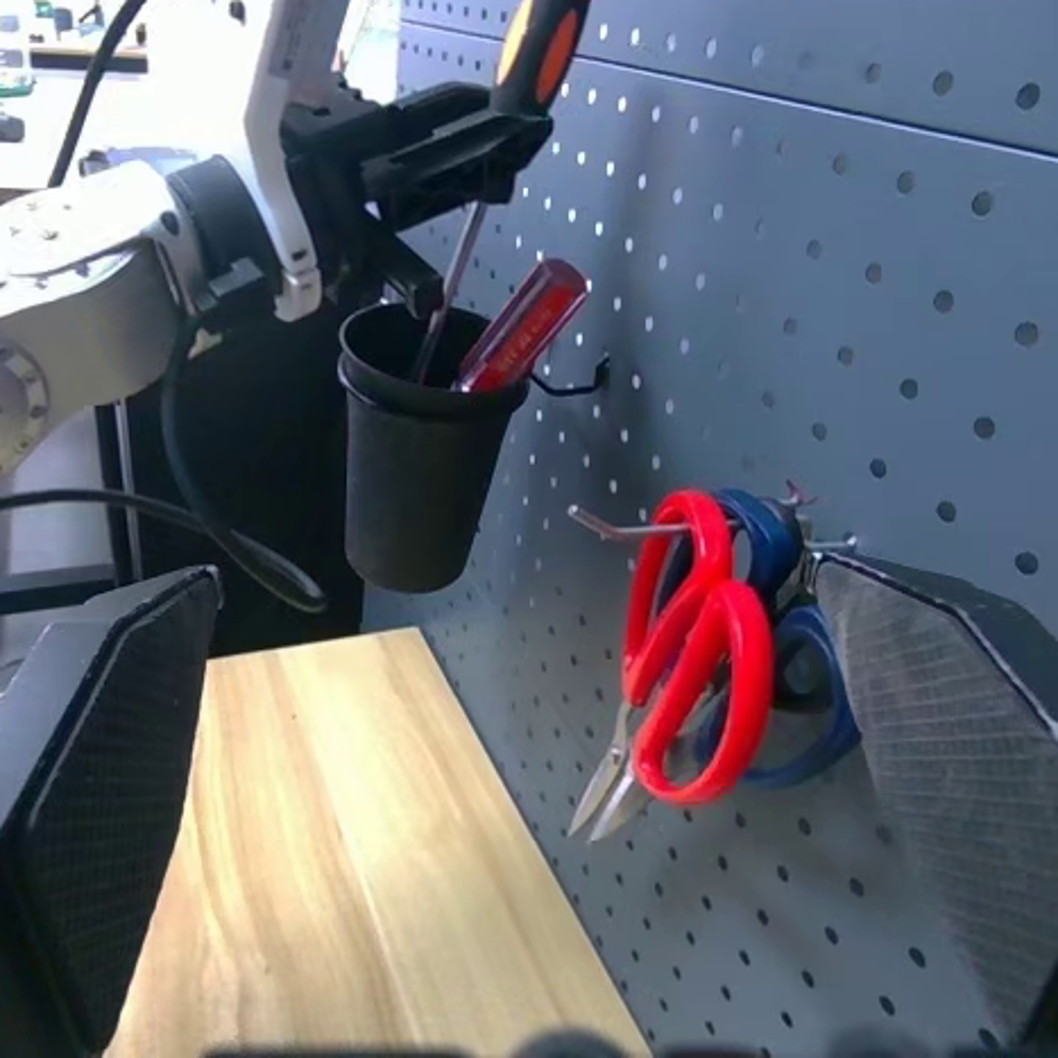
Tell me how wide the red-handled screwdriver at (515, 329) is. (in inches) Roughly is fine. Number only.
1

Which one is farther, camera-wise: the slim screwdriver at (542, 44) or the black cup at (413, 467)?
black cup

